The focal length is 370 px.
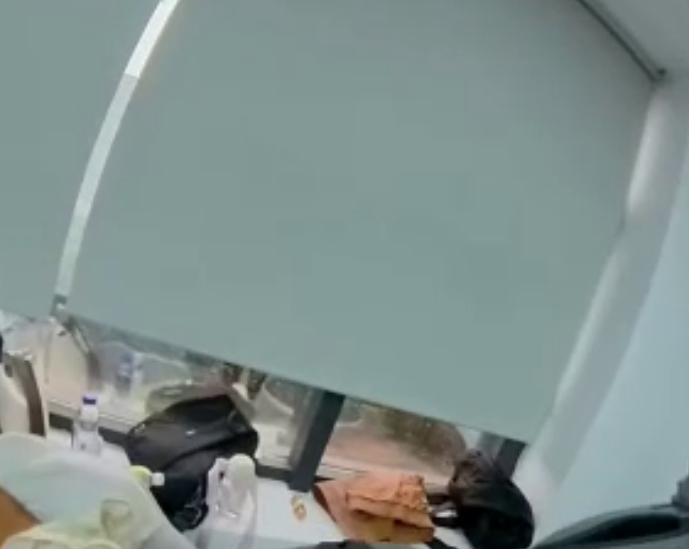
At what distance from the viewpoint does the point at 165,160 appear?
933 millimetres

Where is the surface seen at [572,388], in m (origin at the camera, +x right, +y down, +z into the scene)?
(0.936, 0.429, 1.318)

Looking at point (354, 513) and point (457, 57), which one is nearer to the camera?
point (354, 513)

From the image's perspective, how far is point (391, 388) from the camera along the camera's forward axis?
3.745 ft

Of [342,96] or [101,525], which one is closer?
[101,525]

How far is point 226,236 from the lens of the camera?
0.99m

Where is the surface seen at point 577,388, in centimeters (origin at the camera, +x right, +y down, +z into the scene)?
(94.3, 42.2, 129.4)

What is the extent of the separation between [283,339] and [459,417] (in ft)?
2.30

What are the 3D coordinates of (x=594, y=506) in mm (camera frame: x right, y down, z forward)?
(954, 821, 1047)

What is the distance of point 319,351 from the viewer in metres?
1.07

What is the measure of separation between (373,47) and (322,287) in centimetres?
72.8

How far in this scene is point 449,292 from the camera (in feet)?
3.87

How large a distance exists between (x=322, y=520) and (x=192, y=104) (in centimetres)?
127.1

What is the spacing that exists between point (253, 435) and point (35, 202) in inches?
36.44

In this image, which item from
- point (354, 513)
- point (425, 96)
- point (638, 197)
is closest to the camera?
point (354, 513)

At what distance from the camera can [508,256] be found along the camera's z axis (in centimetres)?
123.2

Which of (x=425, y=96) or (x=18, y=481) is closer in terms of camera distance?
(x=18, y=481)

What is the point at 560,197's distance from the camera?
4.206 ft

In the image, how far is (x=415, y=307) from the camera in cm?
114.7

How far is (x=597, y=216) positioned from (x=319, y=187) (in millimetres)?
1103

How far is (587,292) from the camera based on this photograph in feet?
4.45

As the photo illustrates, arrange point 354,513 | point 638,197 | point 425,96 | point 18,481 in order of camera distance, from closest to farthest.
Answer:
point 18,481 < point 354,513 < point 425,96 < point 638,197

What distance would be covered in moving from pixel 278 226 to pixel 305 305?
230mm
